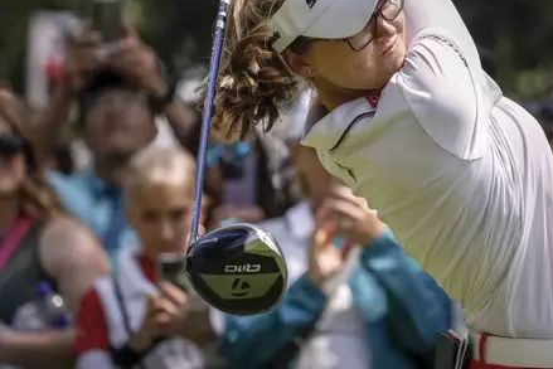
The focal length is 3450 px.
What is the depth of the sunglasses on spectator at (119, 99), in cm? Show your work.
Endpoints: (88, 105), (149, 105)
Actual size ≈ 25.8 cm
Size in pixels = 149 − 88 = 61 px
Depth = focal length × actual size / size in pixels = 3450 × 25.8 / 61 = 1459.2 cm
